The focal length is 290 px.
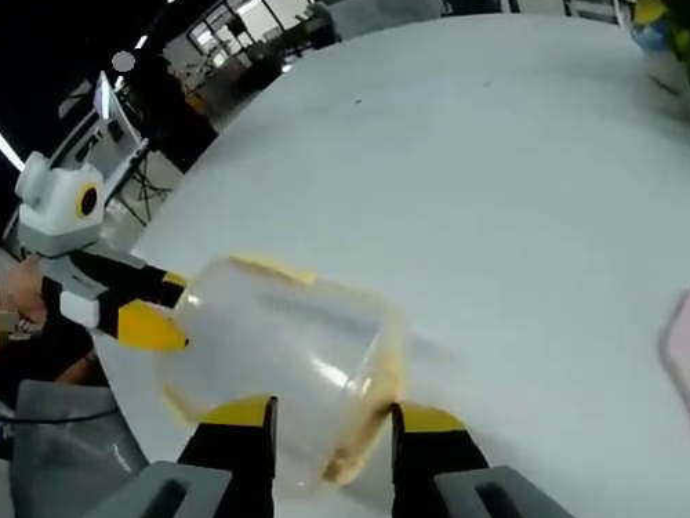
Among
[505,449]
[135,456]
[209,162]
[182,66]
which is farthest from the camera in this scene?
[182,66]

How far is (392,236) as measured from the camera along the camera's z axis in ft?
0.819

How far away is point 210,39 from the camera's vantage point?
153.60 inches

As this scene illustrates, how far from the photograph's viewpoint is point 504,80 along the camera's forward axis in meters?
0.323

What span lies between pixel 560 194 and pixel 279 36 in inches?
212.44

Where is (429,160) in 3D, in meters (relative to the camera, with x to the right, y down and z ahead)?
(0.089, -0.103, 0.286)

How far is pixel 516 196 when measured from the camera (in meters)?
0.216

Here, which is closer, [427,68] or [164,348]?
[164,348]

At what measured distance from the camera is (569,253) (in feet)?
0.554

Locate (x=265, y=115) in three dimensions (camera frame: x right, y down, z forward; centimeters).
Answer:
(-19.2, -36.0, 64.7)

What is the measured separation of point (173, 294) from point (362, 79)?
0.529m

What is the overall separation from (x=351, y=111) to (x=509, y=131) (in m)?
0.263

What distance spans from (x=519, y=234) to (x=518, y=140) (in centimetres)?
12.6

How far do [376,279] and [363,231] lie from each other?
5.6 cm

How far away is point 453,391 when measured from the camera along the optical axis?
6.26 inches

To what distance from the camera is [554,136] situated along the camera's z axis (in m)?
0.231

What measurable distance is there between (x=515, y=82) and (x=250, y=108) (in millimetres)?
746

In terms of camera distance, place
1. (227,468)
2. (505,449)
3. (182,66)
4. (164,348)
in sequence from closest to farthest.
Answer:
(227,468) < (505,449) < (164,348) < (182,66)

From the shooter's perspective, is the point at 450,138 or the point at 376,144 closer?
the point at 450,138

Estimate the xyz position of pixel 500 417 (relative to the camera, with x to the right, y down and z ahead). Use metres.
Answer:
(0.093, 0.092, 0.136)

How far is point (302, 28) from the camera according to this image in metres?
3.715

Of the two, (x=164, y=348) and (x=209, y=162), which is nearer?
(x=164, y=348)

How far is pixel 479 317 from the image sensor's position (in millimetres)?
178
